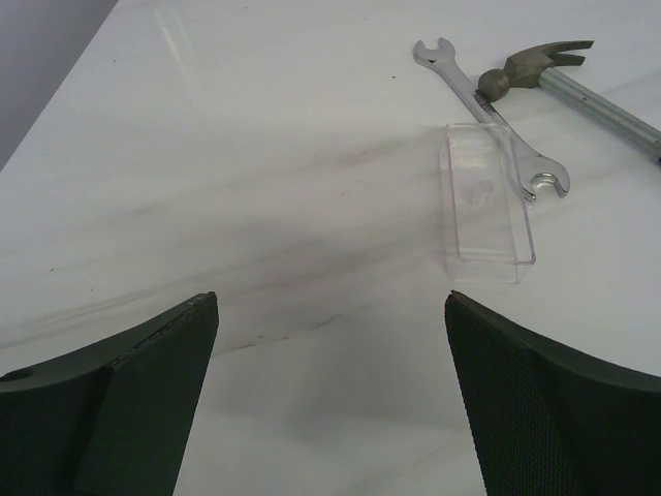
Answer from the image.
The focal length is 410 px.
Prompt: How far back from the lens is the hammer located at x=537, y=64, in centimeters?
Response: 26.3 cm.

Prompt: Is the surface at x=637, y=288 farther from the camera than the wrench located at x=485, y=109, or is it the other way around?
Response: The wrench located at x=485, y=109.

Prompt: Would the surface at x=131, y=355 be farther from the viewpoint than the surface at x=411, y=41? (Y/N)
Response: N.

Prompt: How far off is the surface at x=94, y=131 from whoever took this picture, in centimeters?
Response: 28.0 cm.

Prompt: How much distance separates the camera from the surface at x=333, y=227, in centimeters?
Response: 23.0 cm.

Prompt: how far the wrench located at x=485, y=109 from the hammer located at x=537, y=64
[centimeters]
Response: 4.5 cm.

